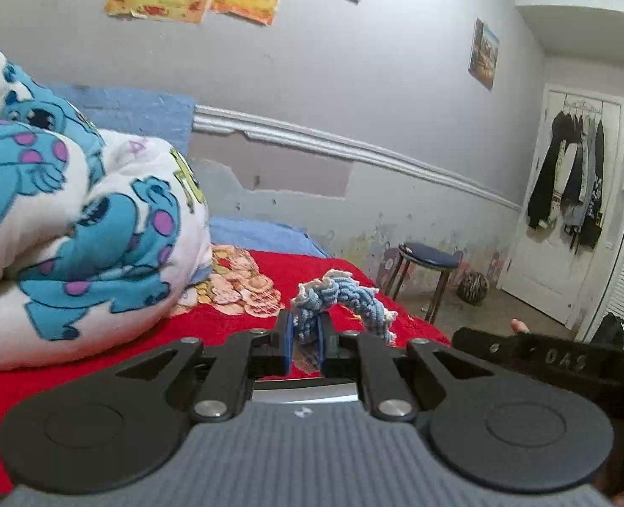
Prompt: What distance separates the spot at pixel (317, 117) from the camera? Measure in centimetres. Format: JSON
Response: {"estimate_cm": 123.5}

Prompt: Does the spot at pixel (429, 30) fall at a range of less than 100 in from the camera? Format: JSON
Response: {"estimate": true}

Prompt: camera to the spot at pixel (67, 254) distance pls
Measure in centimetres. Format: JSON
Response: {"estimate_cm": 30.3}

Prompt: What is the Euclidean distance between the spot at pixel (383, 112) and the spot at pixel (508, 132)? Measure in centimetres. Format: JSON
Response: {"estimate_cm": 134.8}

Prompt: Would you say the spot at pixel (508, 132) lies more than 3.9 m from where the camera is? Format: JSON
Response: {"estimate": false}

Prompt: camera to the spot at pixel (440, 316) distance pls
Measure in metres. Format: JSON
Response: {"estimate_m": 1.875}

